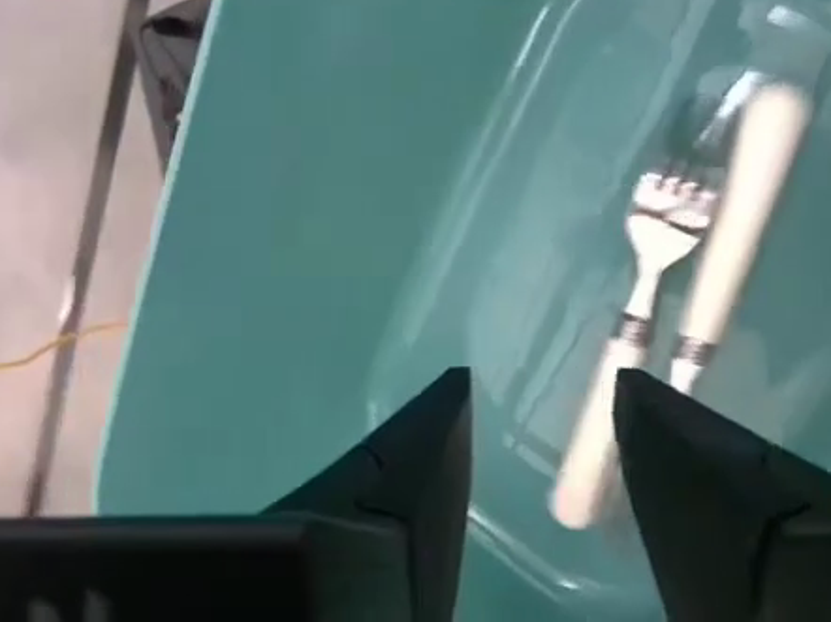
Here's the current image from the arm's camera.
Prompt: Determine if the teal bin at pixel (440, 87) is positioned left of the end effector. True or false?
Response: true

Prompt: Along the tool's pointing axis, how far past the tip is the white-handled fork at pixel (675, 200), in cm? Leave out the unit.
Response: 11.7

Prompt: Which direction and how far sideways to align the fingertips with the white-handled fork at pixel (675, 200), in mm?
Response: right 56

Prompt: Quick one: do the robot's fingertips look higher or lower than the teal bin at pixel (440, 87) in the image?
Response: lower

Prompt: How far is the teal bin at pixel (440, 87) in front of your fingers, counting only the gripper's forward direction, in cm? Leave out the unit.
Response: 13.3

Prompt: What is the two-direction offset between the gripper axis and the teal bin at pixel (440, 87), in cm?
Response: left 2.7, up 4.9

